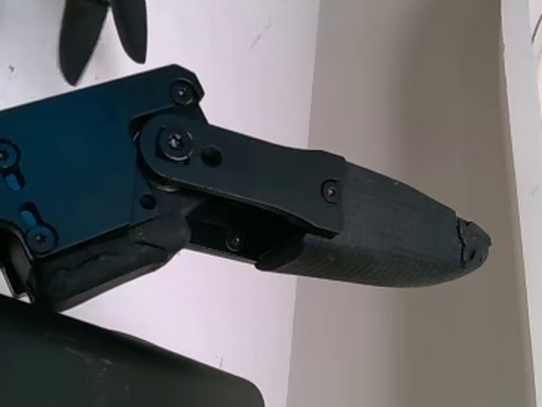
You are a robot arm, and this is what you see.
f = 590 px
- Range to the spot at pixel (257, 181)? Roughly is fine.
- 92mm
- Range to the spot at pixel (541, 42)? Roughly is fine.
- 1103mm
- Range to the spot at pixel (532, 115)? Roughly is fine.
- 841mm
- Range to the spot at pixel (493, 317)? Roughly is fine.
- 787mm
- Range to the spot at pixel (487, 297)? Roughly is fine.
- 801mm
